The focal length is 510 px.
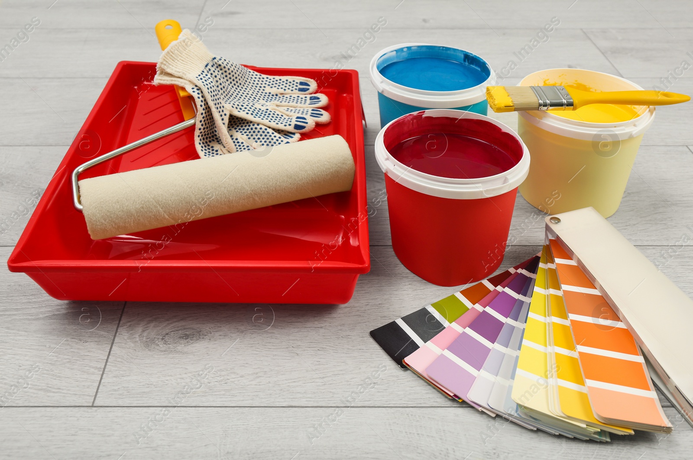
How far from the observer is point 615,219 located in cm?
81

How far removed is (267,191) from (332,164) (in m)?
0.09

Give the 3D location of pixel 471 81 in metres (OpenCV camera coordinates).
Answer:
(0.20, -0.24, 0.83)

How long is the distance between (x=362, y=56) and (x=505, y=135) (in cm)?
76

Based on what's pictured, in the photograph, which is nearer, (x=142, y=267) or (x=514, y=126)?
(x=142, y=267)

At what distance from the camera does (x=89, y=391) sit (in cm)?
57

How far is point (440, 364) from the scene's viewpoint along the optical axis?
0.56m

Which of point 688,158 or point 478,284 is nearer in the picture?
point 478,284

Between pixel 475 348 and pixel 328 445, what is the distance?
0.62 ft

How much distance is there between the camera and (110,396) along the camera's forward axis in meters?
0.57

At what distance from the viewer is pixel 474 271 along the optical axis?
2.26 ft

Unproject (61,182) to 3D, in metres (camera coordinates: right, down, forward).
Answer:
(-0.38, -0.06, 0.68)

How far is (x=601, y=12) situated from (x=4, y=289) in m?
1.69

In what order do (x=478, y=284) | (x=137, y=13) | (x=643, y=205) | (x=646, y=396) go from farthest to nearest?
1. (x=137, y=13)
2. (x=643, y=205)
3. (x=478, y=284)
4. (x=646, y=396)

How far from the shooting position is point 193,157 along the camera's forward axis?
0.81 metres

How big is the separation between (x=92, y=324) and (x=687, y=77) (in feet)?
4.45

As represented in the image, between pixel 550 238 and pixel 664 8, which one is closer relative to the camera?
pixel 550 238

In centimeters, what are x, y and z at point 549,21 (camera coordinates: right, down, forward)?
(60, -62, 153)

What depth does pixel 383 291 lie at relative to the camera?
699mm

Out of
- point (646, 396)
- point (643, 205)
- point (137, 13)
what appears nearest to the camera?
point (646, 396)

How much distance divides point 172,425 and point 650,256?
681 millimetres

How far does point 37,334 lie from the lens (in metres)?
0.63

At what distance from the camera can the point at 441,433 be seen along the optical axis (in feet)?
1.77
